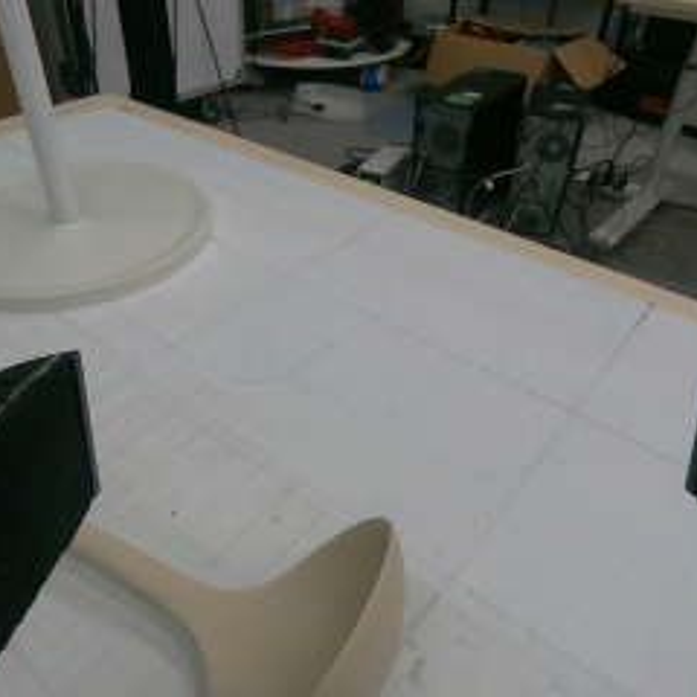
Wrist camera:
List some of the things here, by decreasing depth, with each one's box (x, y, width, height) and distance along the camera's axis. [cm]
white desk: [250, 41, 159, 29], 280.5 cm
cardboard box: [427, 17, 197, 76], 228.6 cm
black computer tower: [409, 70, 117, 145], 163.0 cm
black computer tower: [505, 84, 82, 154], 160.7 cm

